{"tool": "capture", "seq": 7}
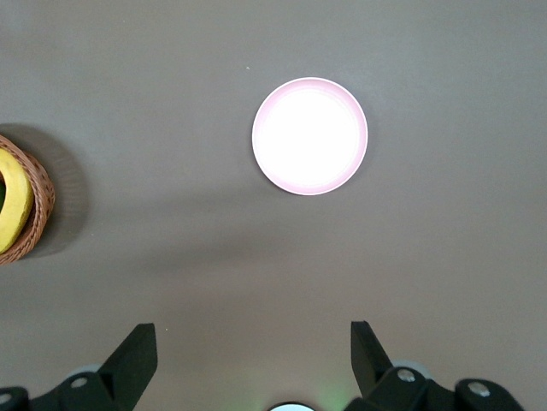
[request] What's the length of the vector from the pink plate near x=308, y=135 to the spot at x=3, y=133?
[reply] 555 mm
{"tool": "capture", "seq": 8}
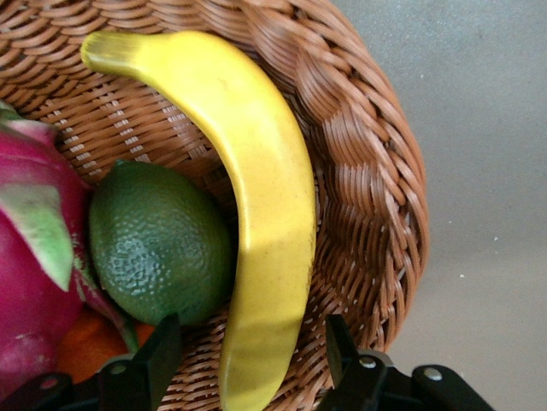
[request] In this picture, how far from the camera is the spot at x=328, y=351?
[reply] 147 mm
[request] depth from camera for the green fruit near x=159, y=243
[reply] 136 mm
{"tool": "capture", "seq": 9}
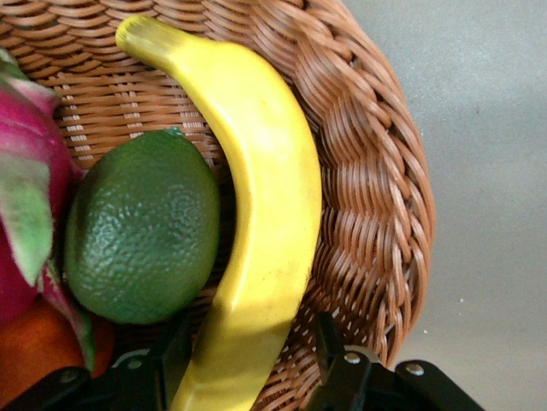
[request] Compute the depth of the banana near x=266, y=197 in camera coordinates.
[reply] 134 mm
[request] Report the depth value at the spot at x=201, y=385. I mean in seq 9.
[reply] 139 mm
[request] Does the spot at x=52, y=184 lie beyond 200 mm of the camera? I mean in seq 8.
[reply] no
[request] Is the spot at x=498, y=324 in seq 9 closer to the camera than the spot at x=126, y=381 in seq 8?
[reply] no
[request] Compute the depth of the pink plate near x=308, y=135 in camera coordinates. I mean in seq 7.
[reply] 575 mm
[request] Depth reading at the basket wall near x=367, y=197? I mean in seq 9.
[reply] 136 mm
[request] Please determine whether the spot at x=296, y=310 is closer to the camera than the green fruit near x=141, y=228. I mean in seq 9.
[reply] no
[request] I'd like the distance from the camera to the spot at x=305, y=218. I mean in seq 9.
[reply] 138 mm
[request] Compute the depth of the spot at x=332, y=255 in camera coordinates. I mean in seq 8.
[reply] 177 mm
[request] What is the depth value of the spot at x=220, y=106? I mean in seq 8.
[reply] 134 mm
